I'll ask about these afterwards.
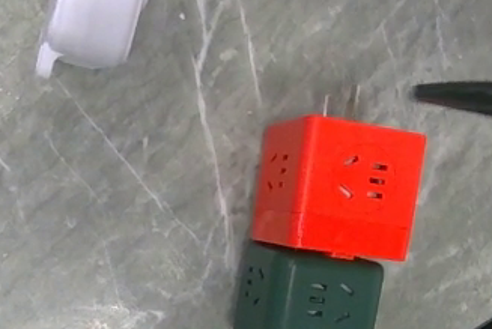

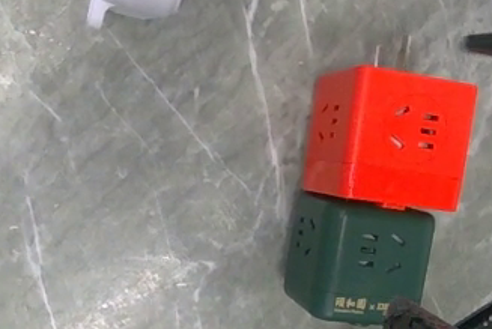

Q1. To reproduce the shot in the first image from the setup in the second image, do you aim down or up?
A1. up

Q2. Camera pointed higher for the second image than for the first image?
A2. no

